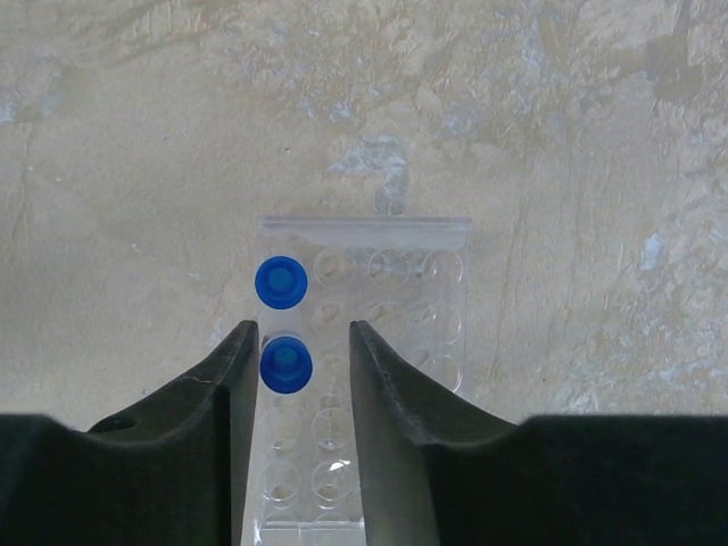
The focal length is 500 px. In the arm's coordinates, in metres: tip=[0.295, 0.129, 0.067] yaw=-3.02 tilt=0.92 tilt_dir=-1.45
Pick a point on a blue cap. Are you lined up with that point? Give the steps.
Blue cap: at (281, 275)
Spot straight below the gripper: (305, 321)
Error right in the picture ≈ -0.005 m
Error up in the picture ≈ 0.016 m
Picture right, in the arm's axes = (cos(yaw), sin(yaw)) = (cos(-3.02), sin(-3.02)) = (-0.993, -0.121)
Picture up, in the arm's axes = (-sin(yaw), cos(yaw)) = (0.121, -0.993)
Move = error right × picture right + error up × picture up = -0.005 × (-0.993, -0.121) + 0.016 × (0.121, -0.993) = (0.007, -0.015) m
Goal = tip + move = (0.295, 0.129) + (0.007, -0.015) = (0.302, 0.114) m
Distance to move = √(0.007² + (-0.015)²) = 0.017 m
Lined up (within 0.02 m)? 0.017 < 0.02, so yes
